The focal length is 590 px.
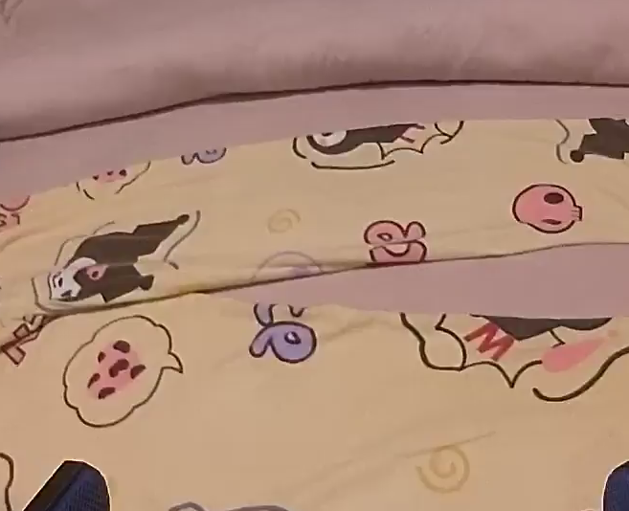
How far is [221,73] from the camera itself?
2.082 feet

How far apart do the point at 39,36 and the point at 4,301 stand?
542 millimetres

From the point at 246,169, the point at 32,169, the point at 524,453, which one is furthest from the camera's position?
the point at 32,169

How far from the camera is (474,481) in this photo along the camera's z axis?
285mm

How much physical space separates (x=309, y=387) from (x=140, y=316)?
0.149m

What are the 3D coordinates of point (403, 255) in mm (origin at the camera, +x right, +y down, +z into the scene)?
(62, 0, 415)

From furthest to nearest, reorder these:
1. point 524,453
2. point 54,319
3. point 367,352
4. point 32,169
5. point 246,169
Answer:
1. point 32,169
2. point 246,169
3. point 54,319
4. point 367,352
5. point 524,453

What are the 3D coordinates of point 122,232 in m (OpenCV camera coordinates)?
(-0.170, -0.022, 0.510)

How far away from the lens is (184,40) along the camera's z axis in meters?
0.640

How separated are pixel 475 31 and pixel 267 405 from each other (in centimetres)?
42.3

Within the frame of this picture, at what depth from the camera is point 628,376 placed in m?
0.307

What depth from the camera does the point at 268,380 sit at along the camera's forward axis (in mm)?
361

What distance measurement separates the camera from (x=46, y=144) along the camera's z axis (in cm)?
70.1

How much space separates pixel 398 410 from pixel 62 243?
35.2 cm

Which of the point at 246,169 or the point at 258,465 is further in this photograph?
the point at 246,169

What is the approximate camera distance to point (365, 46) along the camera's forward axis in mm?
589

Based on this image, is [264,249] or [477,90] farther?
[477,90]

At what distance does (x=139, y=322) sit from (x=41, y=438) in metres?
0.112

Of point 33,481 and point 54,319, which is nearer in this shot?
point 33,481

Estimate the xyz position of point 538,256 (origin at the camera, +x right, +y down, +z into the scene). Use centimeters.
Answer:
(15.4, 0.0, 39.3)

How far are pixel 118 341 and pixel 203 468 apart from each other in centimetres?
13.3

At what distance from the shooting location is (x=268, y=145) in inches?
22.28

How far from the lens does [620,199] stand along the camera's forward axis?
41.8 cm
